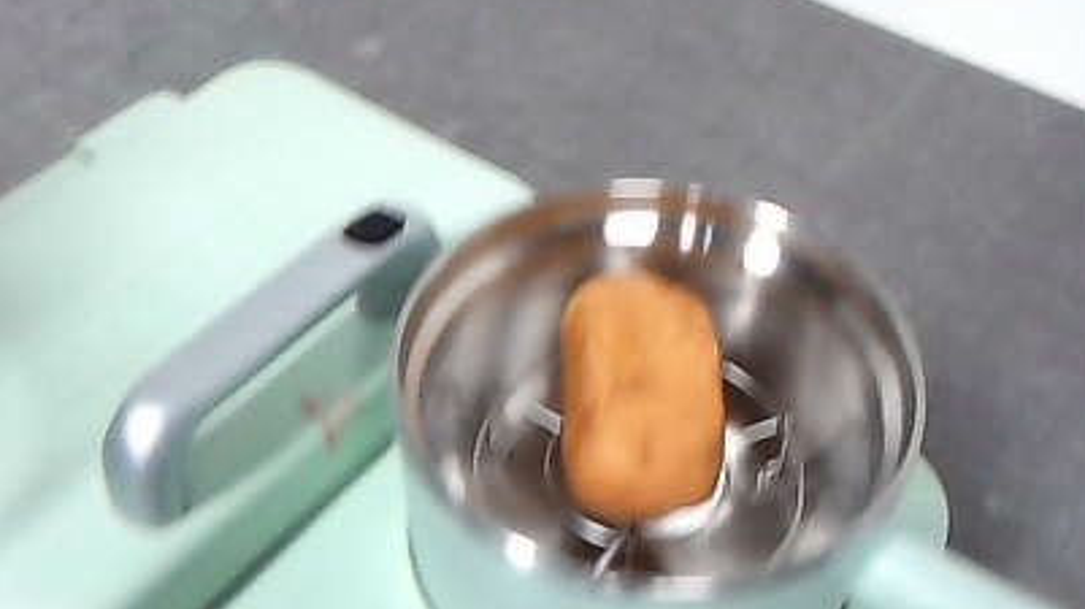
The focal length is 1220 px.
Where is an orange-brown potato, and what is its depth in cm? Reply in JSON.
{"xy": [642, 358], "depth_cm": 36.1}
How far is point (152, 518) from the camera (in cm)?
36.8
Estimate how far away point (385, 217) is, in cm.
40.5
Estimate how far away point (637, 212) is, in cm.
40.0
